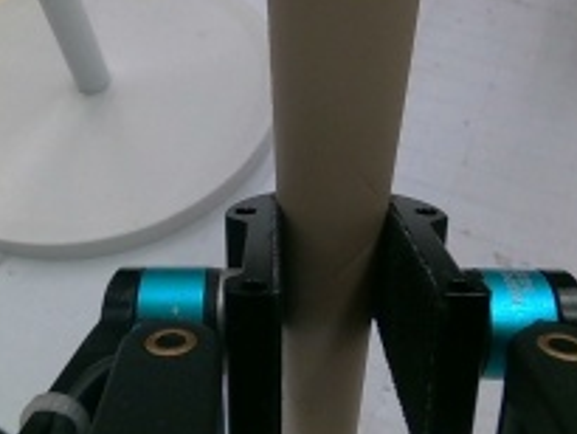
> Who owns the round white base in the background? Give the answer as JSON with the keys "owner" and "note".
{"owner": null, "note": "The photo can't show who owns it."}
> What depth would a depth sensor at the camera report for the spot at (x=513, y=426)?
2.8 inches
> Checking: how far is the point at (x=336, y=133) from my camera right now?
3.3 inches
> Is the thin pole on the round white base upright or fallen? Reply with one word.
Upright
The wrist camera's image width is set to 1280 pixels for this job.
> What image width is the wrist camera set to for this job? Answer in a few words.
1280 pixels
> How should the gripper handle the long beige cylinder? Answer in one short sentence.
Squeeze it gently and evenly from both sides so it doesn't get dented or slip.
